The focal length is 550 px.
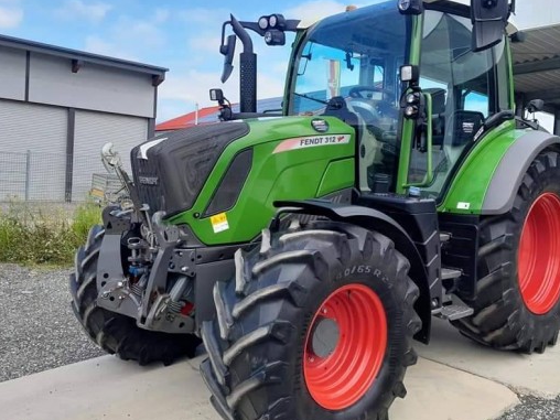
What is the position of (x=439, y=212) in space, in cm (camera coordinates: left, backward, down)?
(-109, -375, 2)

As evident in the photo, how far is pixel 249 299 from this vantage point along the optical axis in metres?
2.38

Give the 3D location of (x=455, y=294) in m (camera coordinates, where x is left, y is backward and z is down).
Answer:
(-1.19, -3.72, 0.58)

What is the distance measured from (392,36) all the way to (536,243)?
2119 mm

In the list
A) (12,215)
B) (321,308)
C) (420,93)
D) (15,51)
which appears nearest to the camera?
(321,308)

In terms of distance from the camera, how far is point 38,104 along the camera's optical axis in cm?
1988

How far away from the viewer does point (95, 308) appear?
3.48 m

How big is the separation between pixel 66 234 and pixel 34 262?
0.62 metres

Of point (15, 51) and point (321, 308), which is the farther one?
point (15, 51)

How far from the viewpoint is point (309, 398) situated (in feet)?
8.15

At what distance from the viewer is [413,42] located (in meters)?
3.47

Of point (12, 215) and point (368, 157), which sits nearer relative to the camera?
point (368, 157)

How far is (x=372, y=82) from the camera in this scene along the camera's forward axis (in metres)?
3.73

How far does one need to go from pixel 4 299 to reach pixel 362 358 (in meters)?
4.33

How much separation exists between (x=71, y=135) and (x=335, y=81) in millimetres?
18811

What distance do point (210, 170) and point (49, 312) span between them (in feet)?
10.7

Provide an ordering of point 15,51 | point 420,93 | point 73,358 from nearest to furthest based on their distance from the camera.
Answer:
point 420,93 → point 73,358 → point 15,51

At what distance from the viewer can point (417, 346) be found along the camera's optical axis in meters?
4.31

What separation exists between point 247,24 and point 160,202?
198cm

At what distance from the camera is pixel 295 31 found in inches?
169

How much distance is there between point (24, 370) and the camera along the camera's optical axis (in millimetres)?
3933

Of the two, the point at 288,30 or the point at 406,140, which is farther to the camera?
the point at 288,30

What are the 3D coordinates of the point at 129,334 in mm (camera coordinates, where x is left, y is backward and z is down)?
(979, -3677, 811)
